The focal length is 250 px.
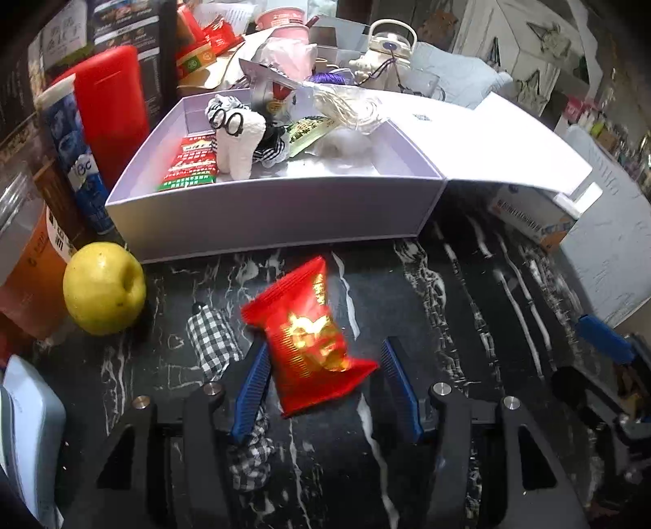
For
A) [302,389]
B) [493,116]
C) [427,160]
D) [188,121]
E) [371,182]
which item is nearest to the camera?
[302,389]

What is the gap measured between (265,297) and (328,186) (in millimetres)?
70

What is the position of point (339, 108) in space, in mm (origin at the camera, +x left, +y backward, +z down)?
(-15, -195, -155)

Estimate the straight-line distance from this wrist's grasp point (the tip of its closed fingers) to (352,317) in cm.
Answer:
2.6

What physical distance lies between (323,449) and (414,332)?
88 mm

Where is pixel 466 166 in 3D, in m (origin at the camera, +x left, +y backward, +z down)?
(-0.110, -0.158, -0.085)

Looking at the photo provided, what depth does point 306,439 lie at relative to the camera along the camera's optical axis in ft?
0.346

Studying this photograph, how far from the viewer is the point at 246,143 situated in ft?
0.553

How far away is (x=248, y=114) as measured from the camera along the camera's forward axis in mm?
164

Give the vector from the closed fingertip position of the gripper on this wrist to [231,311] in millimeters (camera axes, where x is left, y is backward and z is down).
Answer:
(54, -9, -13)

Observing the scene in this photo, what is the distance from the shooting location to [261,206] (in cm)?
13.5

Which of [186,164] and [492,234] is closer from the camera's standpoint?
[186,164]

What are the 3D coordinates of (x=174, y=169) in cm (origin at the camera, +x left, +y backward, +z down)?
(14.2, -19.1, -10.0)

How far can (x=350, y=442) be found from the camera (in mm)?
106

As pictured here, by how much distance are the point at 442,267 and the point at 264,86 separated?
8.47 inches

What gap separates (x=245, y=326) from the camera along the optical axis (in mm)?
135

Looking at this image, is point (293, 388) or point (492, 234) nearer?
point (293, 388)

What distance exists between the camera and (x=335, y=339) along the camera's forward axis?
11.0 centimetres

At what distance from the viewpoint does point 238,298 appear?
0.145 meters

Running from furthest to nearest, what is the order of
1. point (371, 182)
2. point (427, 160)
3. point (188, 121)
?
point (188, 121) → point (427, 160) → point (371, 182)

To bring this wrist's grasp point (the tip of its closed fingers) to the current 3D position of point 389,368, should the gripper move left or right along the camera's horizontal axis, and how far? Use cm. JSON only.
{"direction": "right", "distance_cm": 2.9}

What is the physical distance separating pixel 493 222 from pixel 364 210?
182mm

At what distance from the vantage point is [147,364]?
11.2 centimetres

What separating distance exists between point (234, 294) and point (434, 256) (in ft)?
0.495

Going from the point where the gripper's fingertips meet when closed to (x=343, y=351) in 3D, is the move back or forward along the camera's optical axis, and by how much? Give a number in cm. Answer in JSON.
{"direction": "back", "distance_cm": 2.1}

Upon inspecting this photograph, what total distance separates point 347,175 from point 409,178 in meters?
0.042
